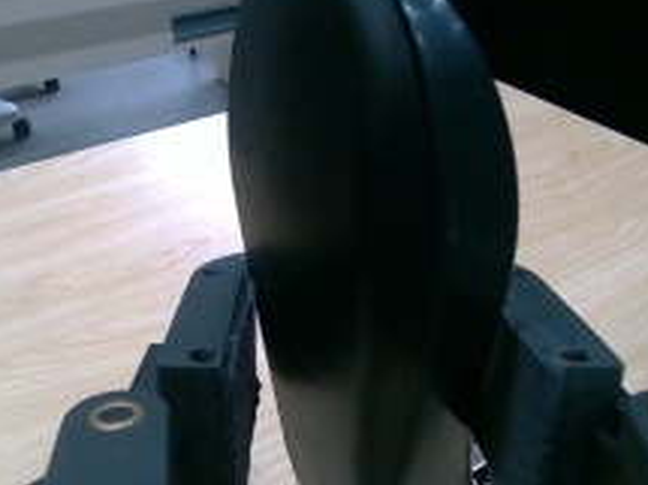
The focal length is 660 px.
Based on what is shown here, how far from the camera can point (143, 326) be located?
38.8 cm

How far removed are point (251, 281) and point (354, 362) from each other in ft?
0.11

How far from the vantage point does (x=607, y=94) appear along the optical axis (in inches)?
55.48

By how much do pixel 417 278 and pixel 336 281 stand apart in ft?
0.04

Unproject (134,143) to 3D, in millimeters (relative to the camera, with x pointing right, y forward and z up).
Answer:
(-171, 583, 89)

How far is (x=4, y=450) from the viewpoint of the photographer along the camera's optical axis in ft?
1.03

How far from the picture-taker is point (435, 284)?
2.95 inches

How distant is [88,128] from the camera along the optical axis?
1949 millimetres

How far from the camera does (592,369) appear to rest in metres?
0.07

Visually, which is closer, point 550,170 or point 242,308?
point 242,308

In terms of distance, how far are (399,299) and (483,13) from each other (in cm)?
161.0

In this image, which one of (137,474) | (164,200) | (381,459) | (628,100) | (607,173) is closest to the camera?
(137,474)

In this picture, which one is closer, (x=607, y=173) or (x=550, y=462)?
(x=550, y=462)

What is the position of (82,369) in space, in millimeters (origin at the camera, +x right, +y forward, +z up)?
(-136, 358, -71)

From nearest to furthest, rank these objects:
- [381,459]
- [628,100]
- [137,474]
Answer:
[137,474] → [381,459] → [628,100]

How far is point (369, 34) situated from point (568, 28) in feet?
5.03

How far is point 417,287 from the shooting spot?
0.07 m

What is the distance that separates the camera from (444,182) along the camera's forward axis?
0.236 ft

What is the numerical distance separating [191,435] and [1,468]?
283 millimetres

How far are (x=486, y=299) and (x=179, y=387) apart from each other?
38 millimetres

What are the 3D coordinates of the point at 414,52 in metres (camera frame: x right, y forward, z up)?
(0.009, 0.071, 0.020)

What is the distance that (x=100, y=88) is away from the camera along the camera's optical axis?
218.3cm

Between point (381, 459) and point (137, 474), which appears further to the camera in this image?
point (381, 459)
